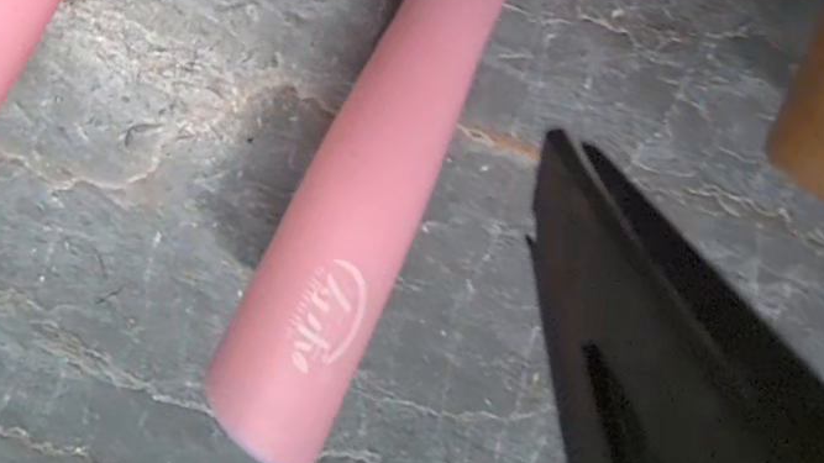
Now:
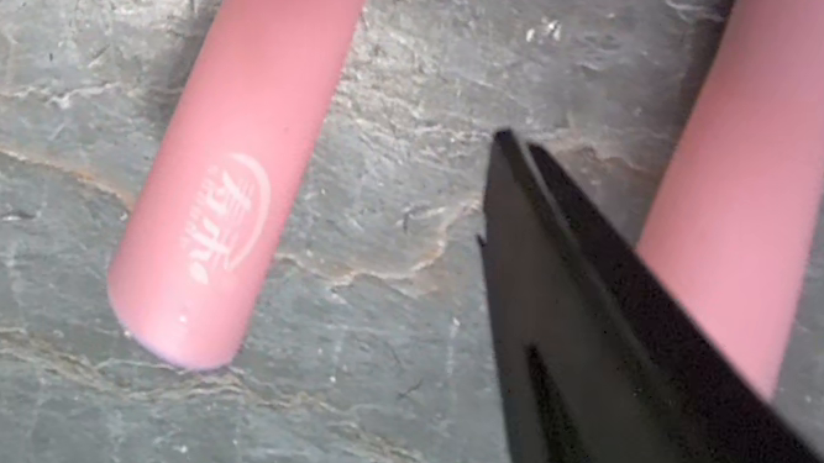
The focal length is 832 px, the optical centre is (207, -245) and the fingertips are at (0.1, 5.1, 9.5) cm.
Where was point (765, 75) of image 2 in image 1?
[424, 29]
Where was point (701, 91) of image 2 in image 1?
[378, 45]
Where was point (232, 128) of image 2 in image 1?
out of view
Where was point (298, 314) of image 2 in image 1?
[19, 213]
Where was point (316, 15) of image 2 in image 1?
out of view
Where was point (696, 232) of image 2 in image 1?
[354, 166]
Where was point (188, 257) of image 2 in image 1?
out of view
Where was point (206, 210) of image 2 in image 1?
out of view
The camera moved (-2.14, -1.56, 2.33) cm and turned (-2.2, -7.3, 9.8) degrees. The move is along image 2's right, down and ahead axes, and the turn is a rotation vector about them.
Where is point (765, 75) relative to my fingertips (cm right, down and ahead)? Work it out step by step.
Same point in image 1: (424, 29)
Lens distortion: small
Without the rotation = (424, 29) rotated by (2.2, 7.3, -9.8) degrees = (581, -46)
Parallax in x = 581 - 765 = -184 px
Pixels from centre = 581 - 207 = 374 px
Depth = (focal length * move right - pixels from centre * move ahead) / parallax = (832 * (-2.14) - 374 * 2.33) / (-184) = (-1780.48 - 871.42) / (-184) = -2651.9 / (-184) = 14.4 cm
Right of the camera ≈ 9.7 cm
Down from the camera ≈ 5.2 cm
Offset = (right, down, depth) - fingertips = (9.7, 5.2, 14.4) - (0.1, 5.1, 9.5) = (9.6, 0.1, 4.9) cm
Between the fingers? no
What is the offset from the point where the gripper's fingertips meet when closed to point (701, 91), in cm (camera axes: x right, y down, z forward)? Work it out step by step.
Same point in image 1: (378, 45)
Lens distortion: small
Without the rotation = (378, 45) rotated by (2.2, 7.3, -9.8) degrees = (535, -23)
Parallax in x = 535 - 701 = -166 px
Pixels from centre = 535 - 207 = 328 px
Depth = (focal length * move right - pixels from centre * move ahead) / parallax = (832 * (-2.14) - 328 * 2.33) / (-166) = (-1780.48 - 764.24) / (-166) = -2544.72 / (-166) = 15.3 cm
Right of the camera ≈ 9.1 cm
Down from the camera ≈ 5.8 cm
Offset = (right, down, depth) - fingertips = (9.1, 5.8, 15.3) - (0.1, 5.1, 9.5) = (9.0, 0.7, 5.8) cm
Between the fingers? no
